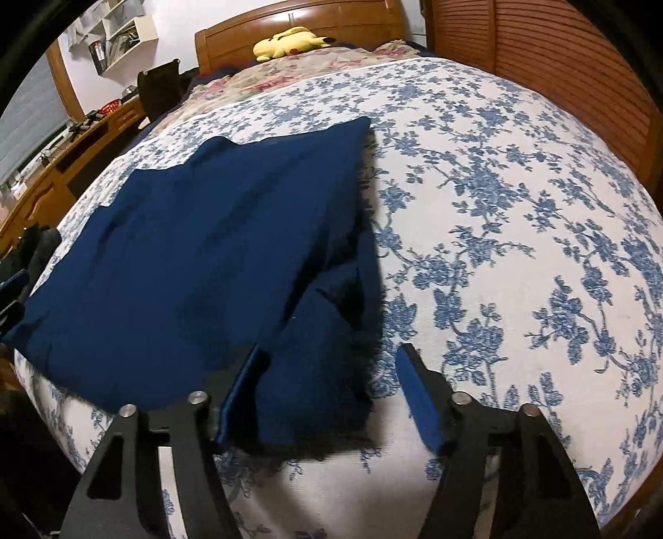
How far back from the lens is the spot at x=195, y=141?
447 mm
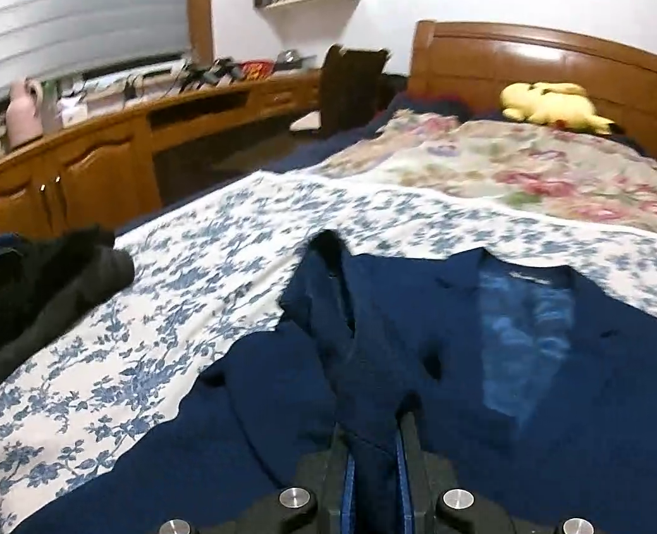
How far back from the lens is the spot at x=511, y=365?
303 mm
